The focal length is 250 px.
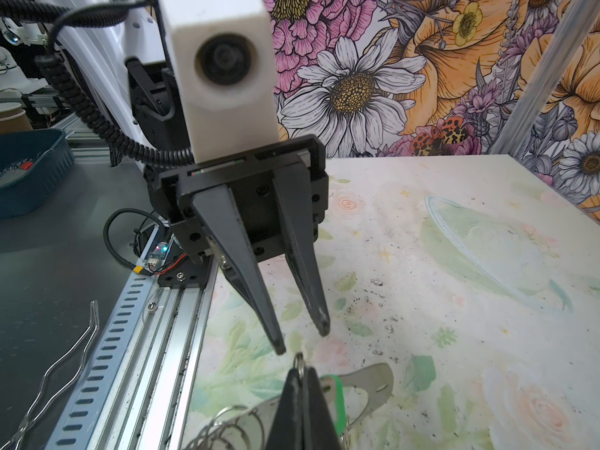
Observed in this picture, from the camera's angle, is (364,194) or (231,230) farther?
(364,194)

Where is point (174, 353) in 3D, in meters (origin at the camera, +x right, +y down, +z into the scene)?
(-0.155, 0.149, 0.307)

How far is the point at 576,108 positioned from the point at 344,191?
544mm

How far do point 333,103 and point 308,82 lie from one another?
0.078m

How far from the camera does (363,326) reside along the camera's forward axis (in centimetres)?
33.0

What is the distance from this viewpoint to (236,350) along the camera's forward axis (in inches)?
12.11

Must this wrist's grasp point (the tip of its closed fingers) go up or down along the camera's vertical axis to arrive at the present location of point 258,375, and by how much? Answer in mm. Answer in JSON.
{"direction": "down", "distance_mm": 109}

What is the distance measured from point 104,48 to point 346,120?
0.513m

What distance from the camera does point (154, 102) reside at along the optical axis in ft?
0.747

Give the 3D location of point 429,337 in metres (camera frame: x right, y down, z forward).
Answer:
(0.168, 0.136, 0.320)

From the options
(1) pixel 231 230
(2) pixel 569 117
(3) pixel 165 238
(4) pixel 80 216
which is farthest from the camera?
(2) pixel 569 117

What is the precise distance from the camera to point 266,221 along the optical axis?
164mm

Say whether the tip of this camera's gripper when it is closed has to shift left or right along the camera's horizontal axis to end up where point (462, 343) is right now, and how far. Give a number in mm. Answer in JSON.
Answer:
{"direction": "right", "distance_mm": 207}

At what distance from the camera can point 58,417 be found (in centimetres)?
25.7

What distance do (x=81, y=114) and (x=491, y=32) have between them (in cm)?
75.8

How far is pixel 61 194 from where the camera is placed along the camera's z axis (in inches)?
20.87

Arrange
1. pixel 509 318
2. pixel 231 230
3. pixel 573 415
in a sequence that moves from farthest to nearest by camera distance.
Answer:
1. pixel 509 318
2. pixel 573 415
3. pixel 231 230

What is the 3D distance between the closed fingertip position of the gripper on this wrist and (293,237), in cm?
5.8

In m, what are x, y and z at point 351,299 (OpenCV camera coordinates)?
(0.075, 0.101, 0.360)

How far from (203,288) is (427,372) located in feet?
1.044

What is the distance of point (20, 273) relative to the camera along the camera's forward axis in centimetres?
38.6

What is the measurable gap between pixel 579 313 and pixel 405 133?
49.8 centimetres

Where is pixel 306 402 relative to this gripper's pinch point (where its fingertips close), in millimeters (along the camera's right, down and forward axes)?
(1, -6, -22)

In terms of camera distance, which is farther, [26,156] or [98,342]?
[26,156]

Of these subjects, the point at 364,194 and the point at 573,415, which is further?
the point at 364,194

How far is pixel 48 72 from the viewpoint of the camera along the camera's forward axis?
12.2 centimetres

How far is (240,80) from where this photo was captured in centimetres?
9.6
